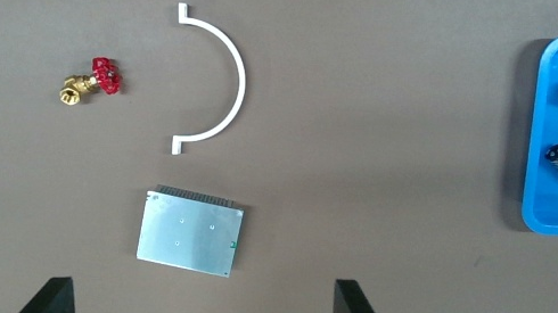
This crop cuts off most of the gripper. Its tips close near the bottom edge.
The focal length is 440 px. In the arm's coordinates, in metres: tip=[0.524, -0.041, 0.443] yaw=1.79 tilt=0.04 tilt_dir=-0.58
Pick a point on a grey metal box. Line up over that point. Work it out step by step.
Grey metal box: pixel (190, 229)
Where the gripper would land: (234, 143)
Offset right in the image: about -0.059 m
Offset up in the image: about -0.111 m
Image right, in the arm's axes = (cos(yaw), sin(yaw)) = (cos(1.79), sin(1.79)) = (-0.217, 0.976)
Image up, in the arm's axes = (-sin(yaw), cos(yaw)) = (-0.976, -0.217)
Move = offset right * image right + offset up * image up = -0.059 * (-0.217, 0.976) + (-0.111) * (-0.976, -0.217) = (0.121, -0.033) m
New position = tip + move = (0.524, -0.041) + (0.121, -0.033) = (0.645, -0.074) m
Distance to move = sqrt(0.121^2 + (-0.033)^2) = 0.125 m
Lined up to begin with (within 0.02 m)? 0.125 >= 0.02, so no
